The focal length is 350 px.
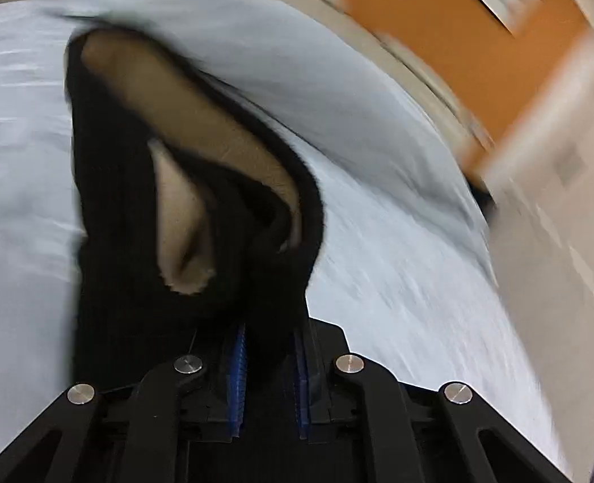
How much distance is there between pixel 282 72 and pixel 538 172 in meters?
2.036

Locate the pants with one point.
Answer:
(123, 225)

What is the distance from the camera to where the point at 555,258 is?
1576mm

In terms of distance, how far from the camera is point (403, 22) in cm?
167.0

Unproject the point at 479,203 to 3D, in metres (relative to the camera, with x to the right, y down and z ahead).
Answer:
(1.186, -0.222, 2.062)

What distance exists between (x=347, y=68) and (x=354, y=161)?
256 mm

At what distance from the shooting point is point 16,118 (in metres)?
0.305

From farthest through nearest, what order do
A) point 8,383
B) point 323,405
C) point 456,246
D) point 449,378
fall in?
point 456,246
point 449,378
point 8,383
point 323,405

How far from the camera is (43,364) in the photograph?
0.194 meters

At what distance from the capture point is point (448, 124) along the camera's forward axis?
1783 mm

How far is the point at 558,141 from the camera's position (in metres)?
1.843

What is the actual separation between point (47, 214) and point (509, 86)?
249.1 cm

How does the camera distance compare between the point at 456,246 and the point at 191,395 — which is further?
the point at 456,246

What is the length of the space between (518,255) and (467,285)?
3.823 ft

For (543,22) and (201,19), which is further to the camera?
(543,22)

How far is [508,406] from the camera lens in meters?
0.618

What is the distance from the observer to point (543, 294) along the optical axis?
154.6 centimetres

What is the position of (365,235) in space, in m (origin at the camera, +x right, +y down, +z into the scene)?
(0.145, -0.011, 0.737)
